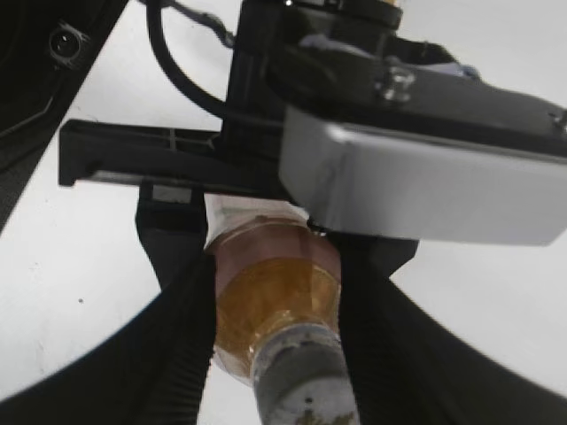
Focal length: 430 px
> Quick sanity check: is the cap located at (x=306, y=393) closer than 6.2 cm to the end effector tips?
[1] Yes [2] No
[1] Yes
